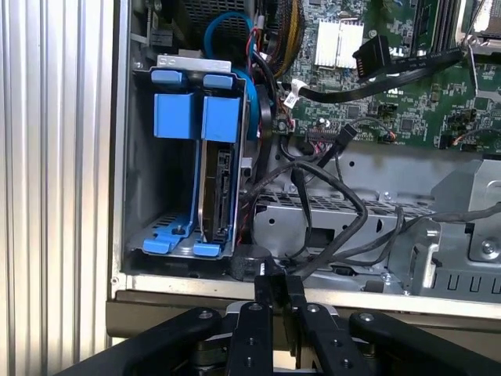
Question: I'd like to know the width of the black connector at pixel x=373, y=58.
Answer: 15 millimeters.

Question: Depth check: which is nearer the camera, the black connector at pixel x=373, y=58 or the green motherboard at pixel x=428, y=111?
Answer: The black connector.

Question: Compute the norm of the vector from the black connector at pixel x=373, y=58 to the green motherboard at pixel x=428, y=111.
Answer: 232 millimeters.

